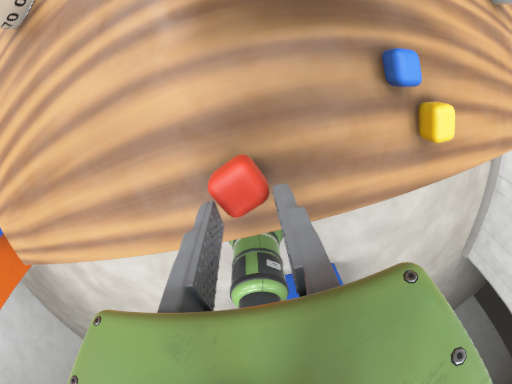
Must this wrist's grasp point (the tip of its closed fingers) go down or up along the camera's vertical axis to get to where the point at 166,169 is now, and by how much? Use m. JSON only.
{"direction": "up", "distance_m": 0.023}

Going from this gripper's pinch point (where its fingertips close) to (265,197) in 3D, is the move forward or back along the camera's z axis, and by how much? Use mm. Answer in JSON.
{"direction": "back", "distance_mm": 18}

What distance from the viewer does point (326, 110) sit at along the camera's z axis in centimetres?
13.9

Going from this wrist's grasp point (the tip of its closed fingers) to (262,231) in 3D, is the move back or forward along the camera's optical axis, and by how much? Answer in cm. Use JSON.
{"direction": "forward", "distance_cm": 4.1}

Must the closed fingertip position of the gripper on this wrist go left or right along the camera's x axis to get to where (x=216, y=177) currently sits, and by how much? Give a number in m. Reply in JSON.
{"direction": "left", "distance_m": 0.018}

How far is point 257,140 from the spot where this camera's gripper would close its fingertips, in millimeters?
44

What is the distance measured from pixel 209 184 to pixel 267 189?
1.46 inches

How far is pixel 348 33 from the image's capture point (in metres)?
0.11

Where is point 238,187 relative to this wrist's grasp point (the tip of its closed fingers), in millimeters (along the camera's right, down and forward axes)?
(-4, -8, -24)

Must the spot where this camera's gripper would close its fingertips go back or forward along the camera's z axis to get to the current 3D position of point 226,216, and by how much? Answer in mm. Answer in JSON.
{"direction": "forward", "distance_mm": 31}

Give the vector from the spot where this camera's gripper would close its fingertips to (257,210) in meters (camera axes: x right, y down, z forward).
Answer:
(0.008, 0.011, 0.030)

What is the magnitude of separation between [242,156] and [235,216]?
0.131 ft

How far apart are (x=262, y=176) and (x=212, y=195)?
3.5cm

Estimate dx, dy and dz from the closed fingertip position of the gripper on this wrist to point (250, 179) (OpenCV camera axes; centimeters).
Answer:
(0.3, -1.2, -2.5)

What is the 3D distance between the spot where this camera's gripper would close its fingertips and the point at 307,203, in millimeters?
60

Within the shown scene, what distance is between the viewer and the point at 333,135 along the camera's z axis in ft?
0.49

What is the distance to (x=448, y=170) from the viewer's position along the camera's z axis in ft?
0.55

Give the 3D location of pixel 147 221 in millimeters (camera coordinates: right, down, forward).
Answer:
(-107, 29, 177)

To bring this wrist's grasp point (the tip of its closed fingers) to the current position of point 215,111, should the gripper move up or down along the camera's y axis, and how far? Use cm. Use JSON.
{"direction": "up", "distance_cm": 6.4}

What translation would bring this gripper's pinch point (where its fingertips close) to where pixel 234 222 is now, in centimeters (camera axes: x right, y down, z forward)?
(-1.3, 2.3, 3.5)
